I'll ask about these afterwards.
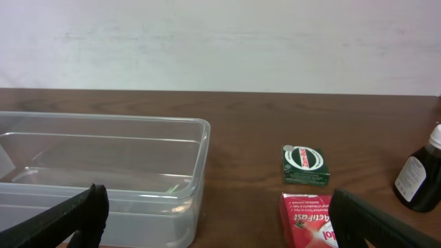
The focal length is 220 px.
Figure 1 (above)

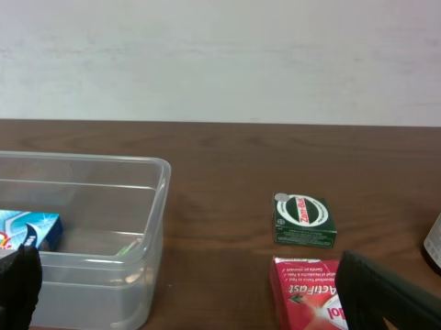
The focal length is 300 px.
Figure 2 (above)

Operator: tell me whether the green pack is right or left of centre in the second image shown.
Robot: Right.
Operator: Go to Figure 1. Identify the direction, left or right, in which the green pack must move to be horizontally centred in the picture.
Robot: Left.
